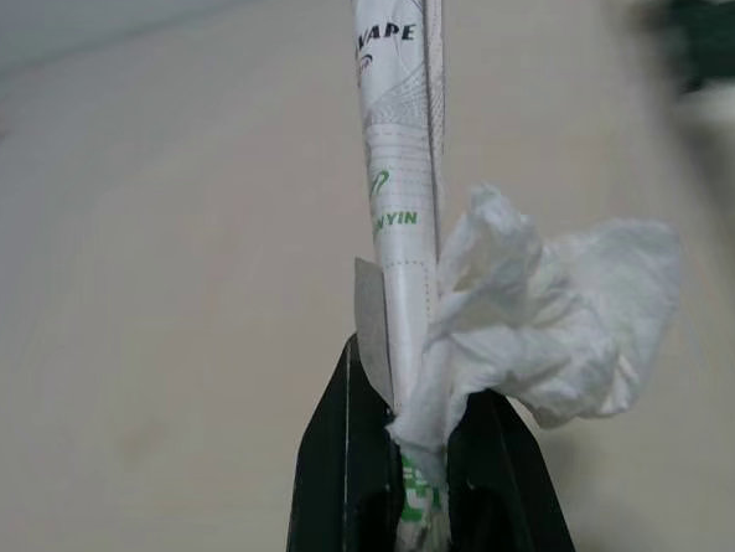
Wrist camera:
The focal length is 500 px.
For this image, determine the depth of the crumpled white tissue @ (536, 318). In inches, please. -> 3.3
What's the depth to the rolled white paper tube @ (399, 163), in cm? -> 9.7
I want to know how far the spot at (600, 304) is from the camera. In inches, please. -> 3.6
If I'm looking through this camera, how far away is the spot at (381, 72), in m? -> 0.107
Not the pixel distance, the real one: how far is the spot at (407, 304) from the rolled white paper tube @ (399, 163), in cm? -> 3.1
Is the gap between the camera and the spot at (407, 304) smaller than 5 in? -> Yes
